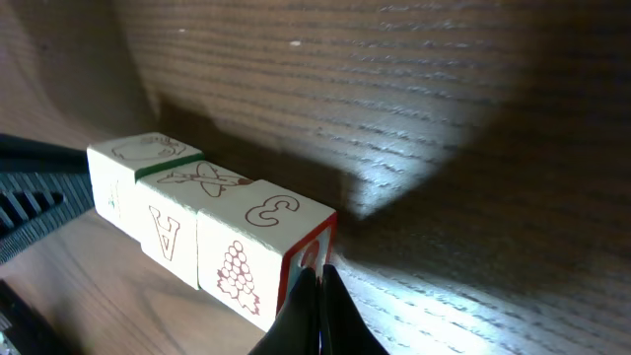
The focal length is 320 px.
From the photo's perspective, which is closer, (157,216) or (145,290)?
(157,216)

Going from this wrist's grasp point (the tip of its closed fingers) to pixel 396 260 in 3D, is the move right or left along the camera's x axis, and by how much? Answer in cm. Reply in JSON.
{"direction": "right", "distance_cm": 2.5}

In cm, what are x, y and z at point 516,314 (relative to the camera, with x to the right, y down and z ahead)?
(5.2, 3.5, 8.0)

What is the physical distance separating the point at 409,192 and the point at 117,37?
13.6cm

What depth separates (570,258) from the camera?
0.232ft

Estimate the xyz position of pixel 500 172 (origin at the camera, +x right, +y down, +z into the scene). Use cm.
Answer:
(4.3, -0.1, 7.3)

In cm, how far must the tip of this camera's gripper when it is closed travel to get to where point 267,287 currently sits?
1.7

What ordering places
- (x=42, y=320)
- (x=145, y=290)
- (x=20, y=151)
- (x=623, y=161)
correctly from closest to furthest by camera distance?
1. (x=623, y=161)
2. (x=20, y=151)
3. (x=145, y=290)
4. (x=42, y=320)

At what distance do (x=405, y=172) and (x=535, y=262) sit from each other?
3.7cm

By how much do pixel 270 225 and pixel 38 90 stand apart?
0.649 feet

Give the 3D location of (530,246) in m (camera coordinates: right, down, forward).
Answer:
(0.051, 0.016, 0.074)

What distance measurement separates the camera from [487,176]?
7.5 centimetres

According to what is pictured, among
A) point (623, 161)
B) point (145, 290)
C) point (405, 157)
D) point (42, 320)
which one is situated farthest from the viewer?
point (42, 320)

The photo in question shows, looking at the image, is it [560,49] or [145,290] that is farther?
[145,290]

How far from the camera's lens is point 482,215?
7.8 cm

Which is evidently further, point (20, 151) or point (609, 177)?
point (20, 151)

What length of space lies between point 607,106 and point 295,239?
2.83 inches

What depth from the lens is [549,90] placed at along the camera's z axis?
0.064 metres

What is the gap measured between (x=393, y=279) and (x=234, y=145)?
0.233ft

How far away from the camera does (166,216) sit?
0.101 metres

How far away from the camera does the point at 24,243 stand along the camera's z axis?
0.407 ft

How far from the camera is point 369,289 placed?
0.337 ft

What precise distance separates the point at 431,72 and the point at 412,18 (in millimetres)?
13

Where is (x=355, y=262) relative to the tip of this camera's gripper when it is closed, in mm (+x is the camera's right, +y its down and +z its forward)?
(14, -7, 8)

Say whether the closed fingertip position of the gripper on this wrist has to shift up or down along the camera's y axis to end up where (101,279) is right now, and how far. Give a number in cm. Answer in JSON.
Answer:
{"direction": "down", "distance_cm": 3.9}

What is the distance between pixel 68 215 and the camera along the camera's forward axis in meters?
0.127

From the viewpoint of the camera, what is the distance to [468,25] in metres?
0.069
